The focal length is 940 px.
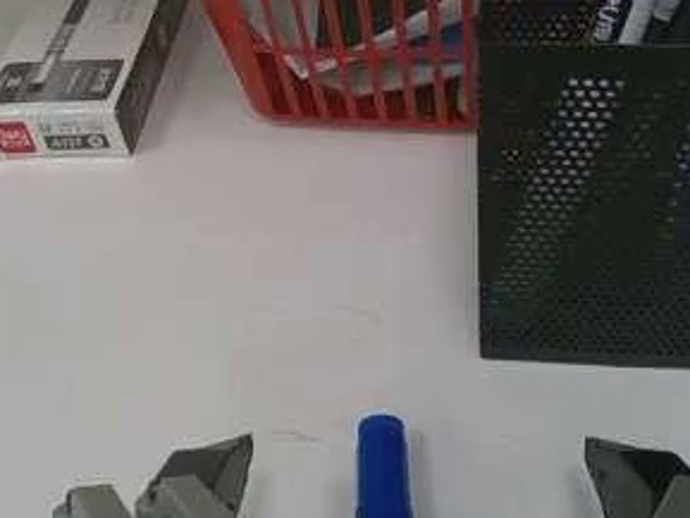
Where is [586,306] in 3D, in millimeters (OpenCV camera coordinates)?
(66, 13, 253)

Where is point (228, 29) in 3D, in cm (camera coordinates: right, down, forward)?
(-4.0, -8.0, 32.6)

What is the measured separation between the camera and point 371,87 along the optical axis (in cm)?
34.1

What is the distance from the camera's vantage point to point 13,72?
368 millimetres

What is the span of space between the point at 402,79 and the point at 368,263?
0.07 meters

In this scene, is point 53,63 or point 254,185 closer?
point 254,185

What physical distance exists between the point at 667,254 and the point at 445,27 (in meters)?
0.12

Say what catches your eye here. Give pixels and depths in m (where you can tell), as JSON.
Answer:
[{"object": "small pen box", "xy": [91, 63], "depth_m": 0.368}, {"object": "blue cap", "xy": [380, 478], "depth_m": 0.235}, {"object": "black mesh pen holder", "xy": [652, 173]}]

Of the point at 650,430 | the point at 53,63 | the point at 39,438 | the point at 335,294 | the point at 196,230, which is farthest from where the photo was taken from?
the point at 53,63

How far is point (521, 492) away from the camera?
246mm

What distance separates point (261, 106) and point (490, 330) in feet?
0.46

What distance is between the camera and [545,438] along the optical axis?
256mm

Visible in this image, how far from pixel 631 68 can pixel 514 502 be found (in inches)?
4.57

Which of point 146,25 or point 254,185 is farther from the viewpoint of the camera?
point 146,25

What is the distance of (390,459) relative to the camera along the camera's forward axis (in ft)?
0.79

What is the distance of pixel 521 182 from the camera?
225 millimetres

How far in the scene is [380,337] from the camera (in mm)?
286

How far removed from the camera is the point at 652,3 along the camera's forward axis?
22.9 cm
